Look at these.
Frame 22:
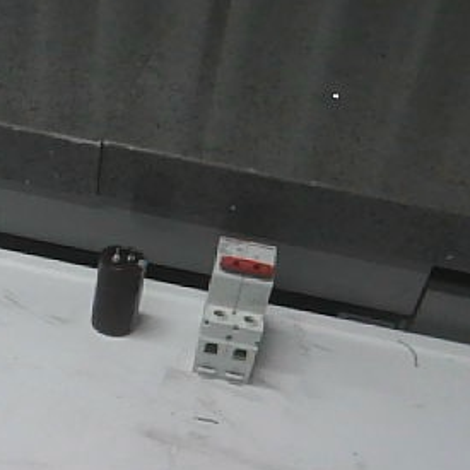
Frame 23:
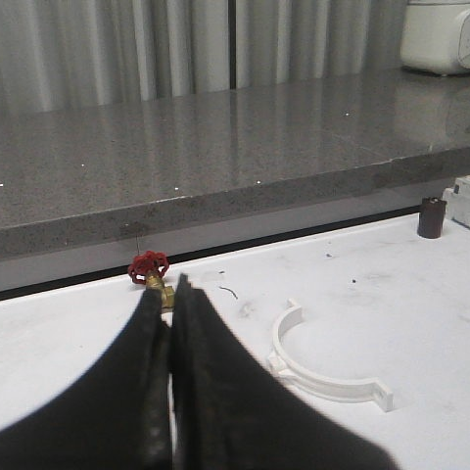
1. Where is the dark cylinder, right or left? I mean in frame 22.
left
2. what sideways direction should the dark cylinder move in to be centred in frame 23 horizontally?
left
